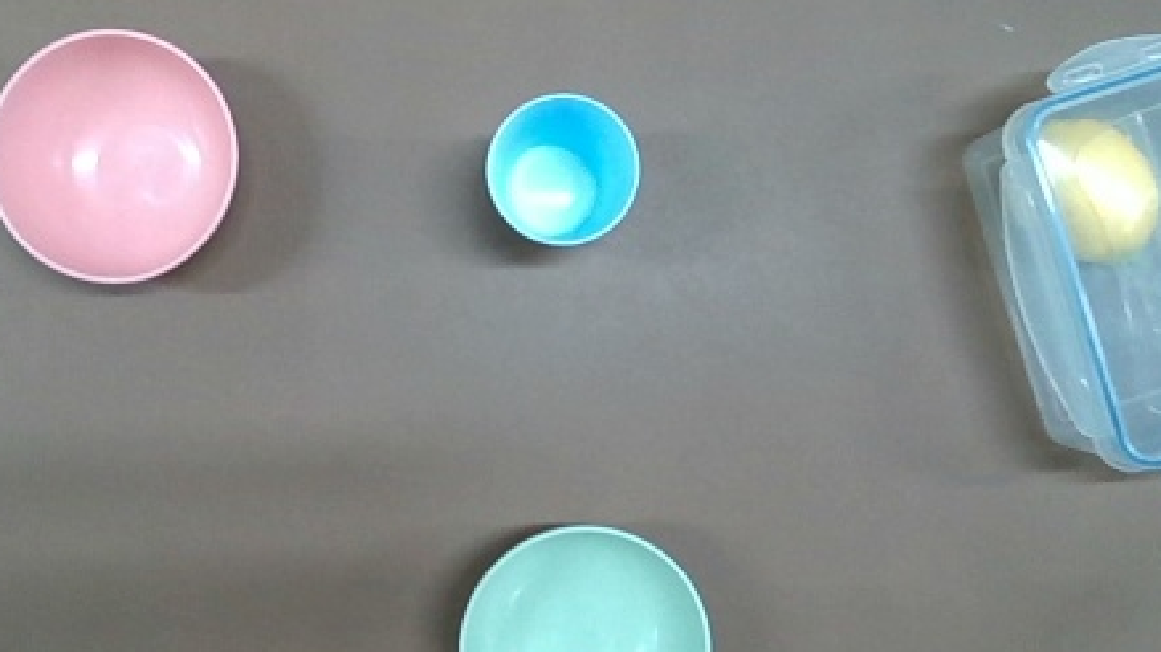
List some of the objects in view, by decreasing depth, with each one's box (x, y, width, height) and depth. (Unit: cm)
1. blue cup: [485, 93, 156, 153]; 59.0 cm
2. yellow ball: [1039, 119, 122, 143]; 55.0 cm

